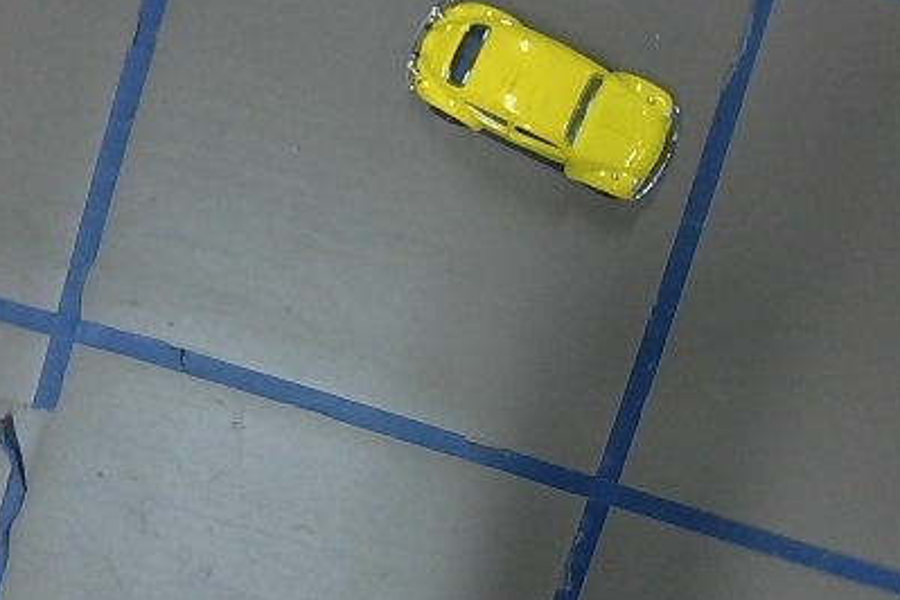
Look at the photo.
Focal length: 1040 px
The maximum extent of the car at (497, 77) is roughly 11.4 cm.
The width of the car at (497, 77) is 4.4 cm.
The photo places the car at (497, 77) at a depth of 41.4 cm.
